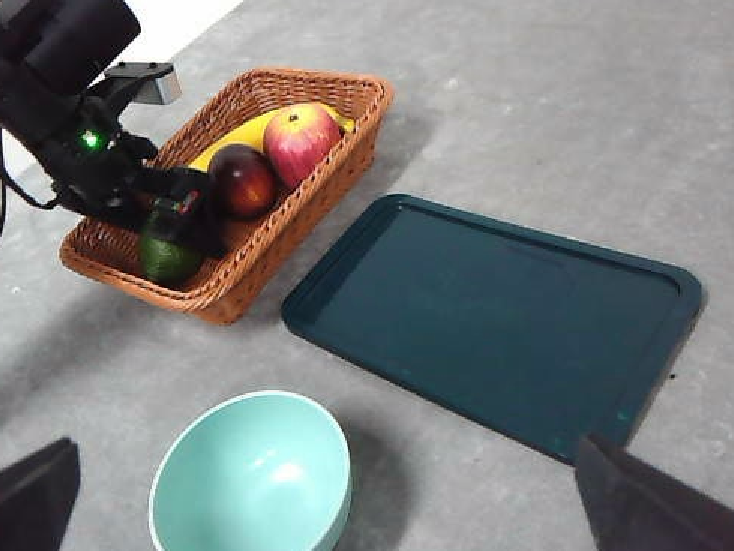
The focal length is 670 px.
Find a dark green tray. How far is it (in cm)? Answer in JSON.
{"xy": [544, 335], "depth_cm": 45.9}
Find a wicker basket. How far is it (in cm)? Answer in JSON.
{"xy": [99, 251], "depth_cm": 60.8}
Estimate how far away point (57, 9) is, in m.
0.444
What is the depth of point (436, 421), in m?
0.443
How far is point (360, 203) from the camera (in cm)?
61.5
